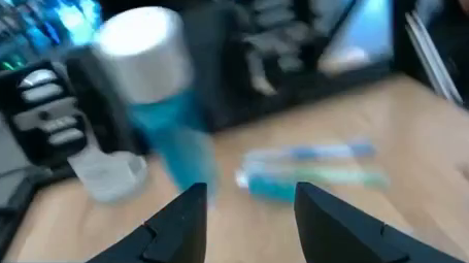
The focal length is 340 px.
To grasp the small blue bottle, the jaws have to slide left.
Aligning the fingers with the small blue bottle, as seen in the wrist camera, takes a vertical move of 47 mm up.
